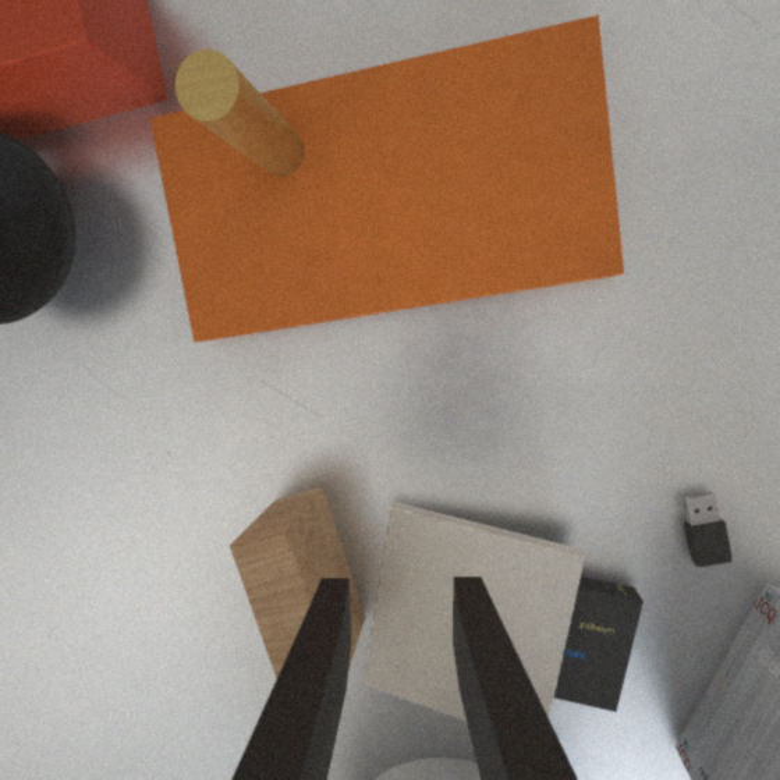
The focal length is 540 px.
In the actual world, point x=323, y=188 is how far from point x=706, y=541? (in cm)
22.0 cm
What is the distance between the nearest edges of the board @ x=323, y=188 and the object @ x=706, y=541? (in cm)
10.0 cm
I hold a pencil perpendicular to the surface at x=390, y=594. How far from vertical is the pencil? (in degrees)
9 deg
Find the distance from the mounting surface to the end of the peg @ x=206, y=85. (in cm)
6.7 cm
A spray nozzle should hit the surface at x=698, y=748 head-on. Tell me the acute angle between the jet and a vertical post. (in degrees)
90 deg
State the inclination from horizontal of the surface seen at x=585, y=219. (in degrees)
0 deg
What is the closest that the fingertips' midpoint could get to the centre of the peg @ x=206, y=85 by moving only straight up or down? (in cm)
15.2 cm
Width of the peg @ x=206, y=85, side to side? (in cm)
2.0 cm
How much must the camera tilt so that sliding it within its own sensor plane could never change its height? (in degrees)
11 deg
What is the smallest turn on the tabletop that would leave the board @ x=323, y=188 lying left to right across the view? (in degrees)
9 deg
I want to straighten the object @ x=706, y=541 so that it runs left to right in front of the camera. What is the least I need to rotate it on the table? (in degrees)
76 deg
